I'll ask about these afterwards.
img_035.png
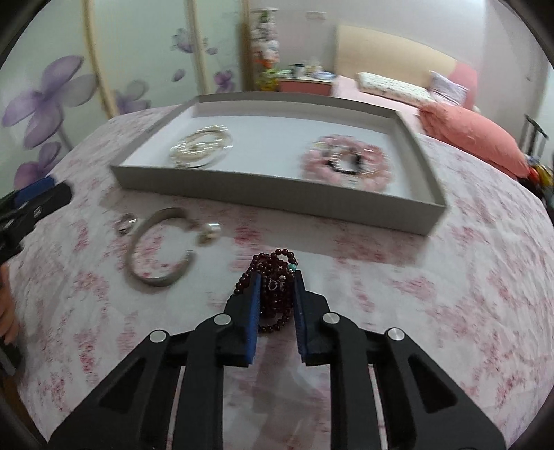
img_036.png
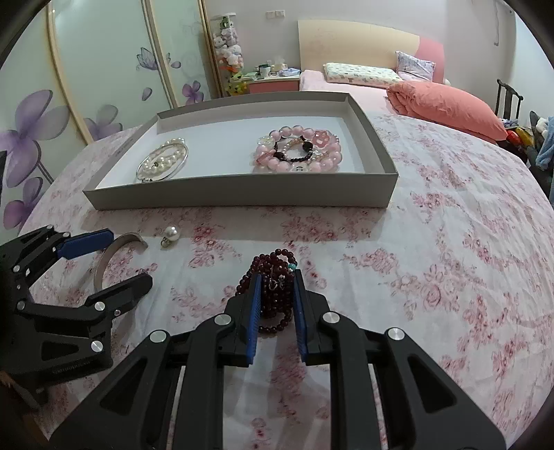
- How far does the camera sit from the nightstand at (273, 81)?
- 153.8 centimetres.
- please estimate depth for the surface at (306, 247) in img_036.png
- 14.4 centimetres from the camera.
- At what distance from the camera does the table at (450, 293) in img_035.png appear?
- That's 11.2 centimetres.
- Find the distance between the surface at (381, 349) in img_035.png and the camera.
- The camera is 6.1 centimetres from the surface at (381, 349) in img_035.png.
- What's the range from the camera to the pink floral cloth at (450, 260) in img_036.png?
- I'd estimate 12.1 centimetres.
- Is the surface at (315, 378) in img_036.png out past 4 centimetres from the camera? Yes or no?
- Yes.
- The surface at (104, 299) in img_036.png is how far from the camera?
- Depth: 9.2 centimetres.
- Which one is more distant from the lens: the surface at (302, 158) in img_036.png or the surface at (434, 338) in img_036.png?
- Probably the surface at (302, 158) in img_036.png.
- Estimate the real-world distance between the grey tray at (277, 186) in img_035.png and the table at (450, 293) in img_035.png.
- Looks like 15.1 centimetres.
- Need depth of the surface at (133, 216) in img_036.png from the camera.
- Its depth is about 18.3 centimetres.
